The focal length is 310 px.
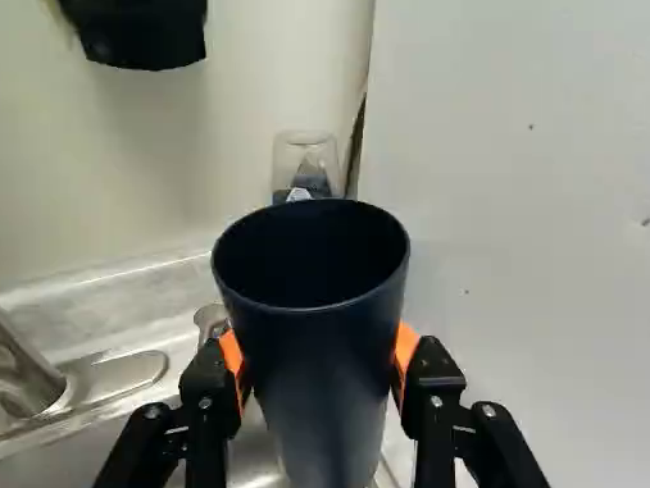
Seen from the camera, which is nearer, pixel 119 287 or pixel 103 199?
pixel 103 199

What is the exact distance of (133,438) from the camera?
0.102m

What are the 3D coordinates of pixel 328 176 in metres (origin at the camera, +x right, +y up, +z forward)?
(0.005, 0.086, 0.400)

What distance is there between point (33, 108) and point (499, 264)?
17.31 inches

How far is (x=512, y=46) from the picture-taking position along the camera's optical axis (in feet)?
0.693

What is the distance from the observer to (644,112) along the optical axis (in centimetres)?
15.7

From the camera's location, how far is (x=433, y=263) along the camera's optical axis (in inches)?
12.43

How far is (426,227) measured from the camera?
317 millimetres

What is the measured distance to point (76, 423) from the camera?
0.997 ft

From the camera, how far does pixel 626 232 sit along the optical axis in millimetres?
171

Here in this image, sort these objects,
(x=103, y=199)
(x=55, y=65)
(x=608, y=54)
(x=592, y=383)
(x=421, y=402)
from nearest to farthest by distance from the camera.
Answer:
1. (x=421, y=402)
2. (x=608, y=54)
3. (x=592, y=383)
4. (x=55, y=65)
5. (x=103, y=199)

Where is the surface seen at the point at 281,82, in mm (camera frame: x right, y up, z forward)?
(-51, 189, 374)

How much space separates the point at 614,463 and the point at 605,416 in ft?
0.109

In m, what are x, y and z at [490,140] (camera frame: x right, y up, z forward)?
(0.123, 0.076, 0.236)

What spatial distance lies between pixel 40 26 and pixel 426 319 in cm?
45.9

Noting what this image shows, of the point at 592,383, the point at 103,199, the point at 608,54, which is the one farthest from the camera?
the point at 103,199

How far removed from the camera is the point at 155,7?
223mm

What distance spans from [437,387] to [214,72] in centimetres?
36.5

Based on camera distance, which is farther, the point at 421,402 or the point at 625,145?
the point at 625,145

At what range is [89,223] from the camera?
355 millimetres

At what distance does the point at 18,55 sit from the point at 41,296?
9.89 inches

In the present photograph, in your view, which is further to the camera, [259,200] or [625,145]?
[259,200]

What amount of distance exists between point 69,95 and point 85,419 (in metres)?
0.332
